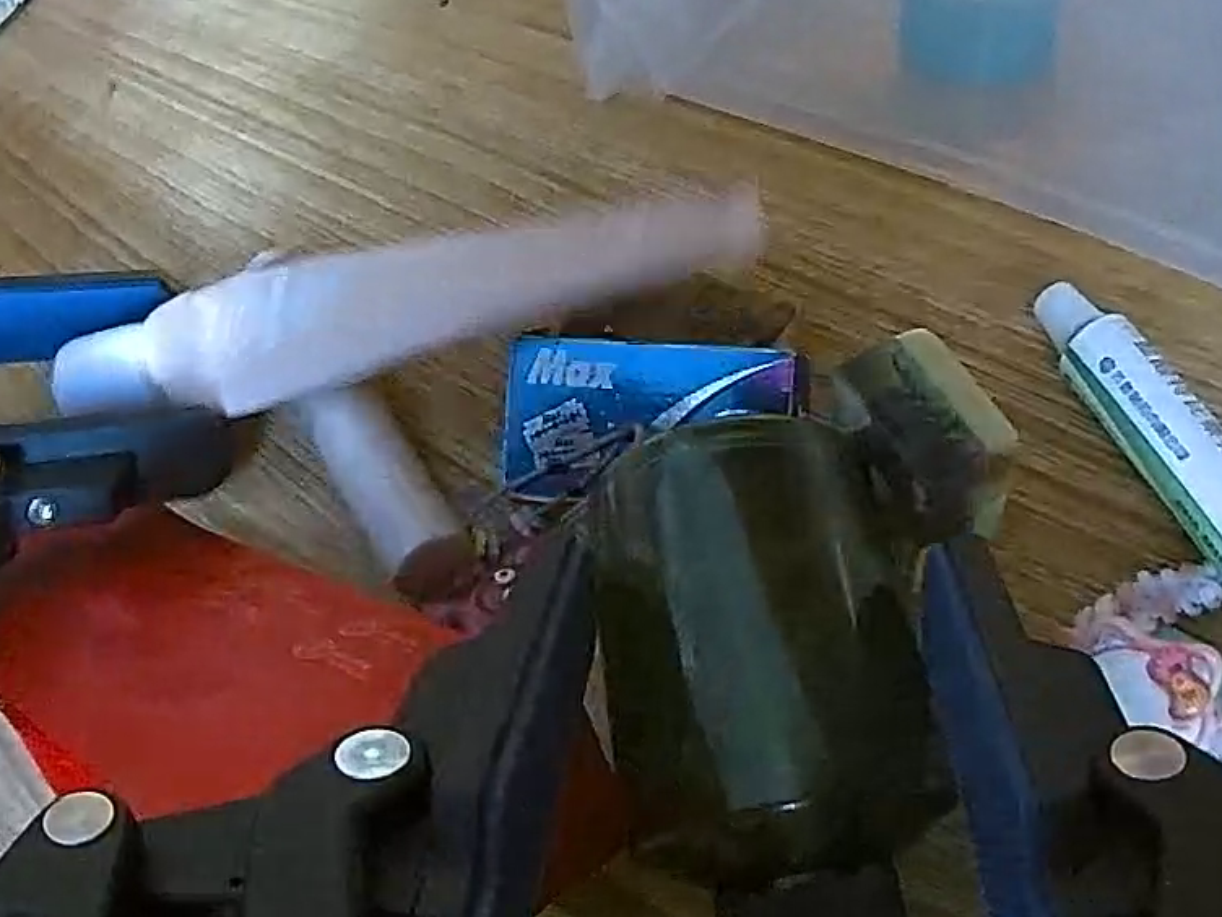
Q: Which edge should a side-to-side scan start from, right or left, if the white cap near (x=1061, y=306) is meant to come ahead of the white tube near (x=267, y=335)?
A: right
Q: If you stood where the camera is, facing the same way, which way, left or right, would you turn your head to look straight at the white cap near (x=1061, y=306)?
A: right
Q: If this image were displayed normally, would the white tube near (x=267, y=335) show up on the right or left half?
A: left
